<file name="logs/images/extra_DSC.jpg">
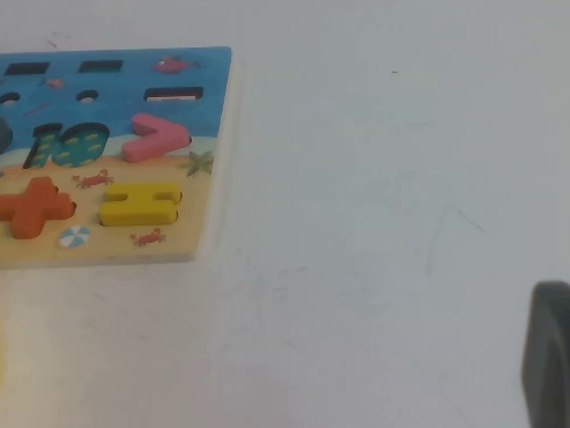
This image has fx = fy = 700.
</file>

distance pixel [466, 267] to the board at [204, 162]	14.2 centimeters
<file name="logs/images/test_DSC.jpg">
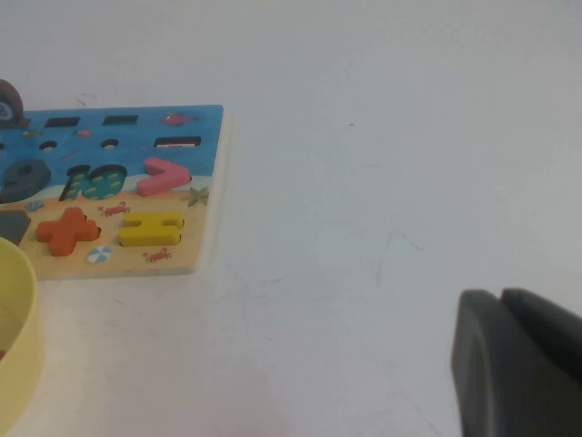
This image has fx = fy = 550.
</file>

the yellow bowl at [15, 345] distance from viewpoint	21.9 centimeters
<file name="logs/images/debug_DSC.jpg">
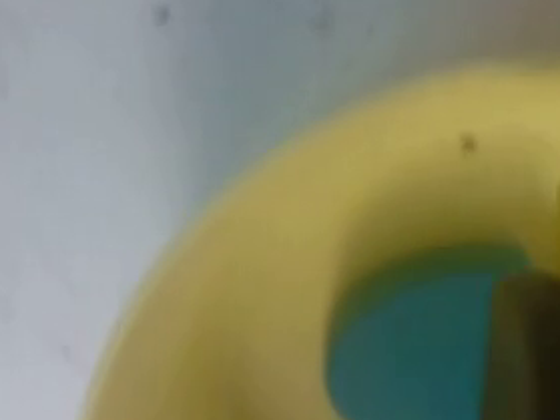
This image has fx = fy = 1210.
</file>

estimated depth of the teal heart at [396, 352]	18.6 centimeters
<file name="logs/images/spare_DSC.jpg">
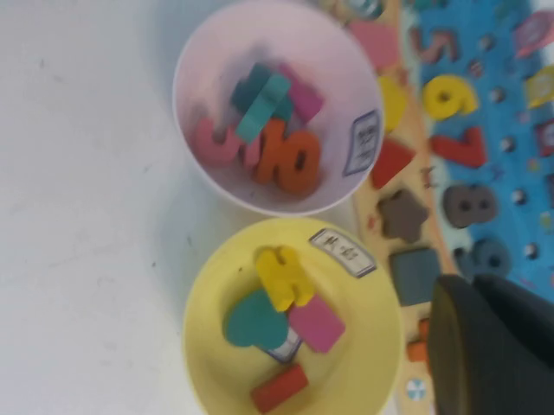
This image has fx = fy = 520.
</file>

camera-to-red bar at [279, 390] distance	29.4 centimeters
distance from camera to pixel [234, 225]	31.5 centimeters
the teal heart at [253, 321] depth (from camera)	29.6 centimeters
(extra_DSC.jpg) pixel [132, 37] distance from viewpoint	46.6 centimeters
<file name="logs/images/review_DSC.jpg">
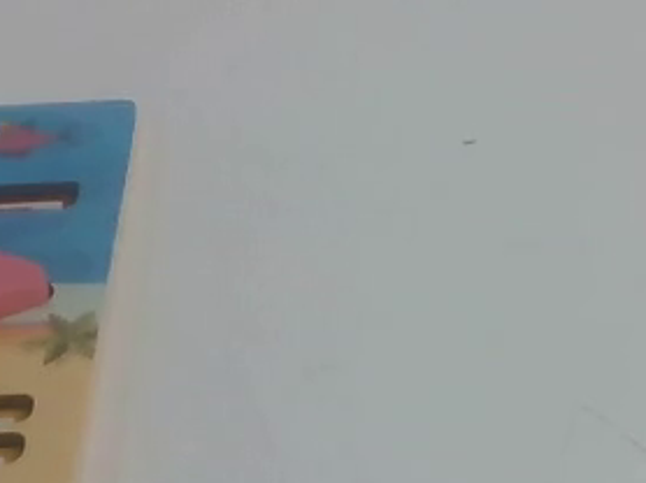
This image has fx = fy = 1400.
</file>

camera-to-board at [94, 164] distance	42.2 centimeters
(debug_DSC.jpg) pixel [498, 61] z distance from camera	18.7 centimeters
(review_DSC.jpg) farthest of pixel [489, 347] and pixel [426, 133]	Pixel [426, 133]
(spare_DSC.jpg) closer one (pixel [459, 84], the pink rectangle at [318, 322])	The pink rectangle at [318, 322]
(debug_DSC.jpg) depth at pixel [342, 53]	18.9 centimeters
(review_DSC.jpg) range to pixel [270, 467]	31.7 centimeters
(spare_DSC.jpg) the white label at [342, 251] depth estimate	30.0 centimeters
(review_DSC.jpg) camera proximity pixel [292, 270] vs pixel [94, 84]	Pixel [292, 270]
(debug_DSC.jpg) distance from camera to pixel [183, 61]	19.0 centimeters
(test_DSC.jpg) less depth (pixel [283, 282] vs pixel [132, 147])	Pixel [283, 282]
